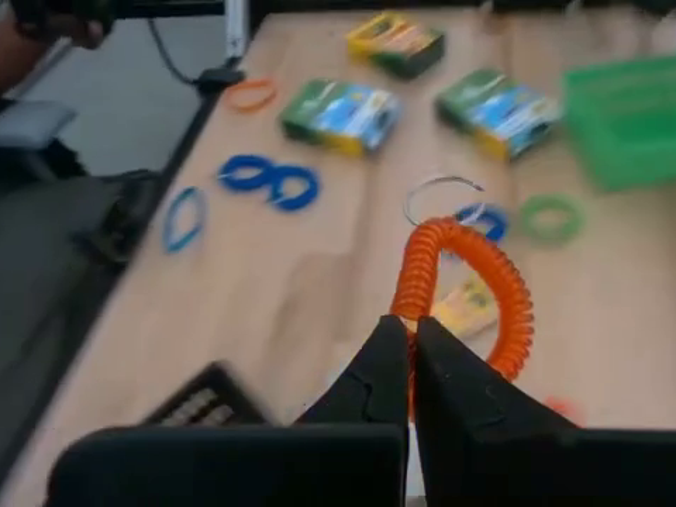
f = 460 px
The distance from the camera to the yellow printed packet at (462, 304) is 13 inches.
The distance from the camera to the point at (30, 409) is 14 inches.
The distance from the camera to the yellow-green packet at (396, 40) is 21 inches.
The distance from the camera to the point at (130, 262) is 17 inches.
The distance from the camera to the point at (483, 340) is 13 inches.
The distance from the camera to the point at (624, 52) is 19 inches.
